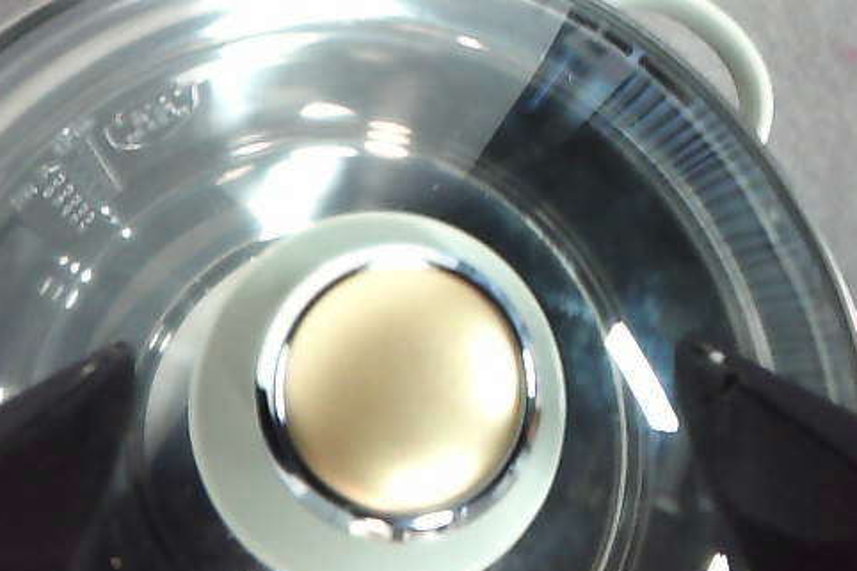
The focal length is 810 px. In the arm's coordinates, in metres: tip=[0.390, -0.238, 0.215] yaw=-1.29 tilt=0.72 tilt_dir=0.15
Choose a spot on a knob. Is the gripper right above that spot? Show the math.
Knob: at (399, 394)
Where the gripper would land: (409, 398)
Gap right in the picture ≈ -0.002 m
Gap up in the picture ≈ 0.001 m
Picture right, in the arm's axes = (cos(yaw), sin(yaw)) = (cos(-1.29), sin(-1.29)) = (0.277, -0.961)
Picture up, in the arm's axes = (-sin(yaw), cos(yaw)) = (0.961, 0.277)
Move = gap right × picture right + gap up × picture up = -0.002 × (0.277, -0.961) + 0.001 × (0.961, 0.277) = (0.000, 0.002) m
New position = tip + move = (0.390, -0.238) + (0.000, 0.002) = (0.390, -0.236) m
Length of the move = √(0.000² + 0.002²) = 0.002 m
Lined up (within 0.02 m)? 0.002 < 0.02, so yes
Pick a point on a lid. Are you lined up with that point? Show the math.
Lid: at (358, 59)
Where the gripper would land: (409, 398)
Gap right in the picture ≈ -0.007 m
Gap up in the picture ≈ 0.099 m
Picture right, in the arm's axes = (cos(yaw), sin(yaw)) = (cos(-1.29), sin(-1.29)) = (0.277, -0.961)
Picture up, in the arm's axes = (-sin(yaw), cos(yaw)) = (0.961, 0.277)
Move = gap right × picture right + gap up × picture up = -0.007 × (0.277, -0.961) + 0.099 × (0.961, 0.277) = (0.093, 0.034) m
New position = tip + move = (0.390, -0.238) + (0.093, 0.034) = (0.483, -0.204) m
Length of the move = √(0.093² + 0.034²) = 0.099 m
Lined up (within 0.02 m)? 0.099 ≥ 0.02, so no
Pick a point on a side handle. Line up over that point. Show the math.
Side handle: at (726, 32)
Where the gripper would land: (409, 398)
Gap right in the picture ≈ 0.099 m
Gap up in the picture ≈ 0.111 m
Picture right, in the arm's axes = (cos(yaw), sin(yaw)) = (cos(-1.29), sin(-1.29)) = (0.277, -0.961)
Picture up, in the arm's axes = (-sin(yaw), cos(yaw)) = (0.961, 0.277)
Move = gap right × picture right + gap up × picture up = 0.099 × (0.277, -0.961) + 0.111 × (0.961, 0.277) = (0.134, -0.064) m
New position = tip + move = (0.390, -0.238) + (0.134, -0.064) = (0.524, -0.302) m
Length of the move = √(0.134² + (-0.064)²) = 0.148 m
Lined up before moving (within 0.02 m)? 0.148 ≥ 0.02, so no
